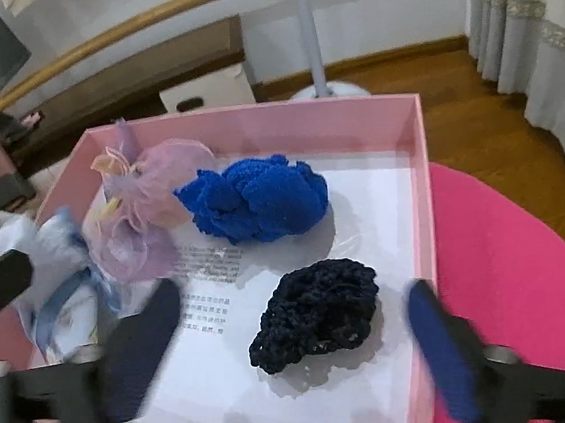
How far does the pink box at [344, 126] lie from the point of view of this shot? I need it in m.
0.238 m

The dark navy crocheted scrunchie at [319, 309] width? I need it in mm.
61 mm

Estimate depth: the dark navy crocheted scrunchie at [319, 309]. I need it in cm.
16.1 cm

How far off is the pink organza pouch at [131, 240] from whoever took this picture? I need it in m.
0.210 m

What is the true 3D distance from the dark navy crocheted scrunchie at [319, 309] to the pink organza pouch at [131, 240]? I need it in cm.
13.0 cm

